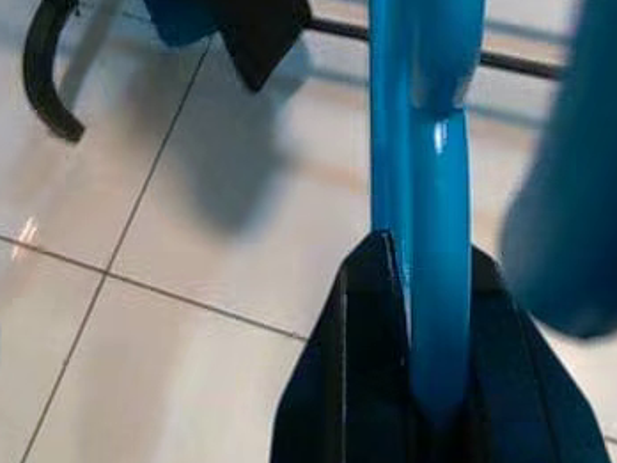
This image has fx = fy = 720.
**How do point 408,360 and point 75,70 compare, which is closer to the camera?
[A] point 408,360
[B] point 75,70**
[A] point 408,360

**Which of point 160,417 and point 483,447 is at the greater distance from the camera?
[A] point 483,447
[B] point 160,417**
[B] point 160,417

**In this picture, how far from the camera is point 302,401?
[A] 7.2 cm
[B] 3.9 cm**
[A] 7.2 cm

